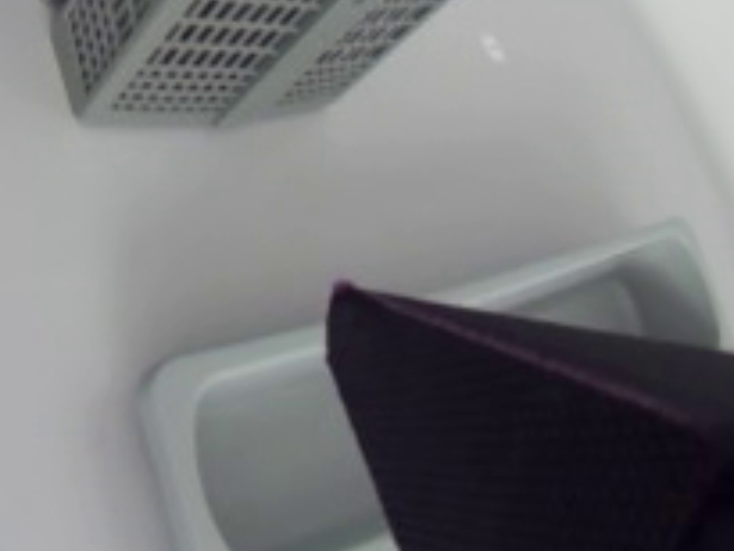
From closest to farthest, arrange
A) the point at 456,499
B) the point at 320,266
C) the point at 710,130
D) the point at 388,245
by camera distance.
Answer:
the point at 456,499
the point at 320,266
the point at 388,245
the point at 710,130

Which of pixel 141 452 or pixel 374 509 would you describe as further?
pixel 374 509

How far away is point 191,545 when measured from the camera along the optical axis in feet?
0.815

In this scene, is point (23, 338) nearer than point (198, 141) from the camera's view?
Yes

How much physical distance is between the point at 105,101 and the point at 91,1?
4.0cm

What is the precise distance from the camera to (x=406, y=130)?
1.445 ft

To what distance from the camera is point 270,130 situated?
377mm

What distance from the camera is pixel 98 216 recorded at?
30.3cm

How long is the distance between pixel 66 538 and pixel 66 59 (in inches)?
7.42

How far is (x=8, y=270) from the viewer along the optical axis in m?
0.272

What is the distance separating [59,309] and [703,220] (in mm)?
536

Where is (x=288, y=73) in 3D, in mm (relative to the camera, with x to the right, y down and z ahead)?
(-31, -81, 319)

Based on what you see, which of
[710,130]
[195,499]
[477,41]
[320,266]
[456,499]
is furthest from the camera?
[710,130]

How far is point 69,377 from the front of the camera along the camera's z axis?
0.274 m

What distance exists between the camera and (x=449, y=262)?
42.1cm

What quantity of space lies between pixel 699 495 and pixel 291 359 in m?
0.242

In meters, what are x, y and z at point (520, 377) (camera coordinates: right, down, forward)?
(0.015, 0.010, 0.075)

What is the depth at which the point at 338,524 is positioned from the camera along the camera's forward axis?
31.8cm

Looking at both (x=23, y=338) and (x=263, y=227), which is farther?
(x=263, y=227)

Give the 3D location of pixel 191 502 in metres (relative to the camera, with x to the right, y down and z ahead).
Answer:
(-0.052, 0.074, 0.252)

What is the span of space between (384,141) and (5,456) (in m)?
0.254

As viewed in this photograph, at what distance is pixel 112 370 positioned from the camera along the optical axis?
28.6cm

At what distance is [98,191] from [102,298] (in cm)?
4.6
